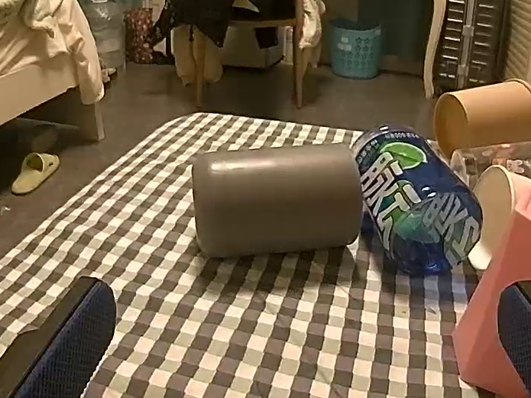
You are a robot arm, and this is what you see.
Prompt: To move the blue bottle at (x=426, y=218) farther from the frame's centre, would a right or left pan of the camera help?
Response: left

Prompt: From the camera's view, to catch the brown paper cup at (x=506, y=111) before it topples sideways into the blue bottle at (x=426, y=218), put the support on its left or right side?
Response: left

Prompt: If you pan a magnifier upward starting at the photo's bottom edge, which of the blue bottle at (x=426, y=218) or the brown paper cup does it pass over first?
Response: the blue bottle

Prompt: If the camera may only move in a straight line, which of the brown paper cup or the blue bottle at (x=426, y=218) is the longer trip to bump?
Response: the brown paper cup

